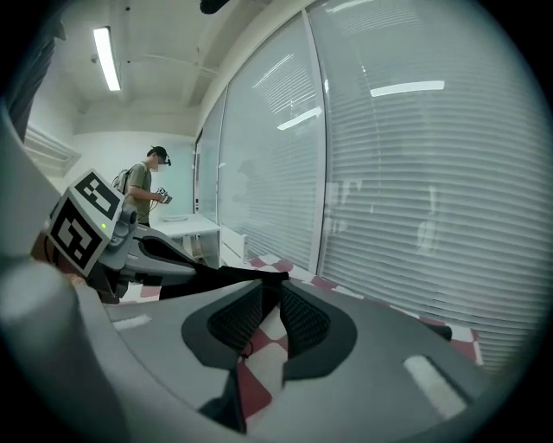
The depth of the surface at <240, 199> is 849 millimetres.
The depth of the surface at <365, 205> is 327 millimetres.
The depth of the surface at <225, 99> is 1053 millimetres.
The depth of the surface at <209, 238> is 1522 millimetres.
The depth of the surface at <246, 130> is 755 millimetres.
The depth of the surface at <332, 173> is 392 millimetres.
